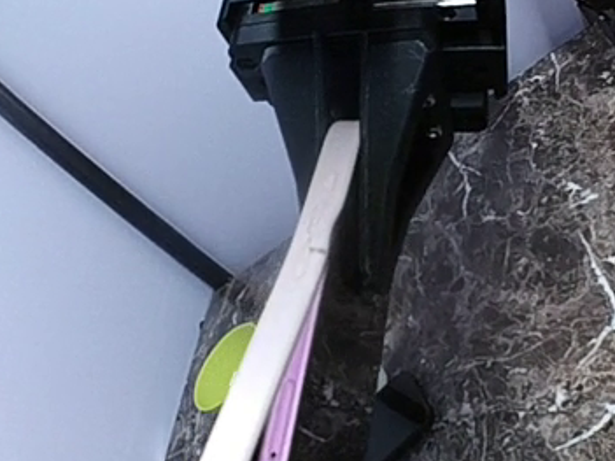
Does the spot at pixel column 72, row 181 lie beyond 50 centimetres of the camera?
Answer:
yep
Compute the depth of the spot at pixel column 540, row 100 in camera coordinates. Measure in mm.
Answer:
618 millimetres
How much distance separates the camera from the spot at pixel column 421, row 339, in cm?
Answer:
51.7 centimetres
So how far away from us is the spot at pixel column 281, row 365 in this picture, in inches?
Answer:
5.2 inches
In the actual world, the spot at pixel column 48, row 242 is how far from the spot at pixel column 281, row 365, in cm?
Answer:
80.0 centimetres
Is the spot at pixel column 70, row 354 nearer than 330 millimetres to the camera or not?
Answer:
nope
